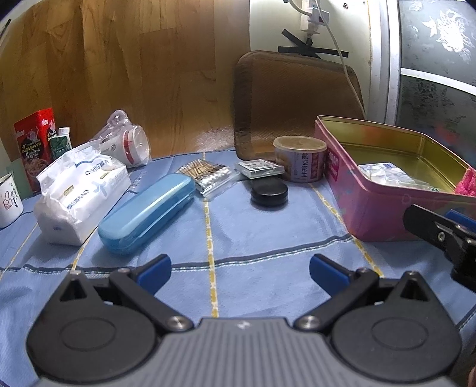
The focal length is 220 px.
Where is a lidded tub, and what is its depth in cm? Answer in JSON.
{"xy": [299, 159], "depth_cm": 30.9}
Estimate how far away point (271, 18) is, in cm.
40.5
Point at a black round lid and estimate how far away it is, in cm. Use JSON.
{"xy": [269, 193], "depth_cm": 26.8}
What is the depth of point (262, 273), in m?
0.189
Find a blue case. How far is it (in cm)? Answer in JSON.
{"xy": [145, 213], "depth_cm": 21.6}
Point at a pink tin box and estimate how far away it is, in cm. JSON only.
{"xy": [372, 208], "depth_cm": 19.5}
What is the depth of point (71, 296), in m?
0.063
